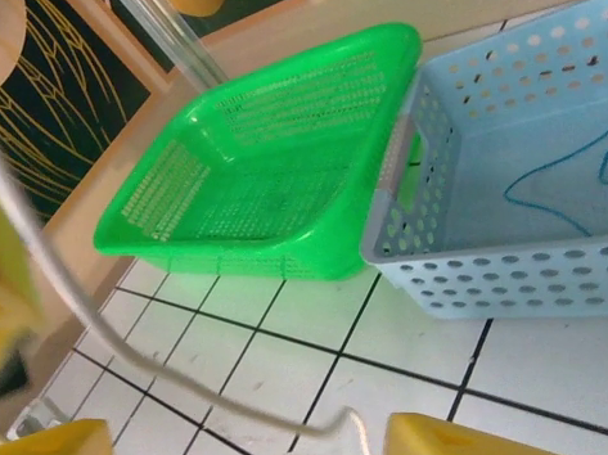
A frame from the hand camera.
to reach the light blue basket located at (519, 217) do the jaws go right?

yes

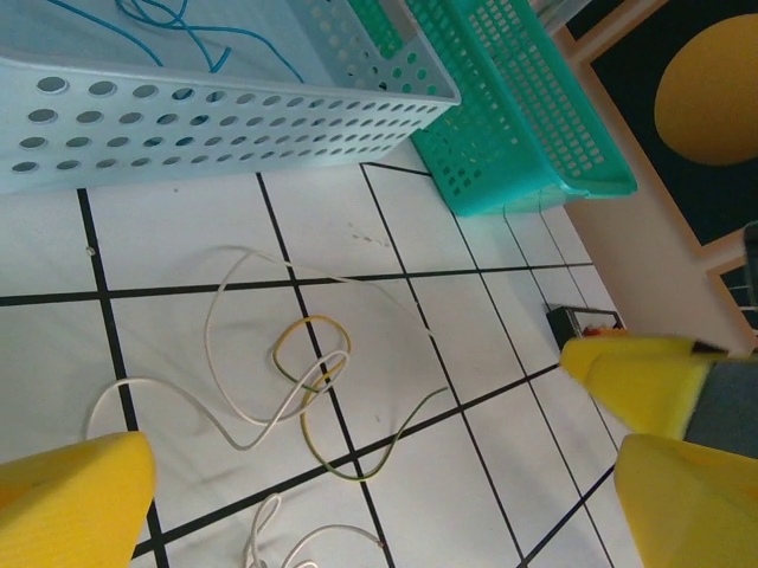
to reach the green basket located at (525, 144) do the jaws go right?

yes

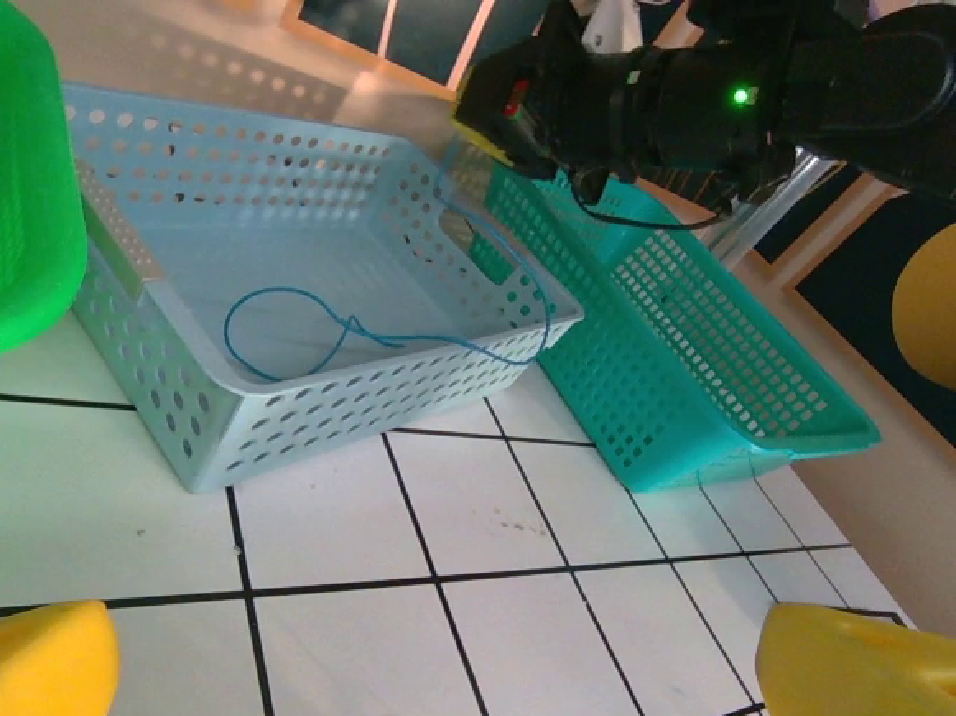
to reach the teal basket located at (690, 390) do the jaws go right?

yes

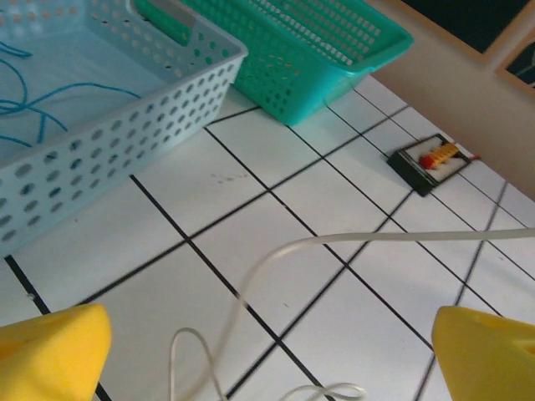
to reach the pale blue perforated basket located at (94, 41) do the jaws go right?

no

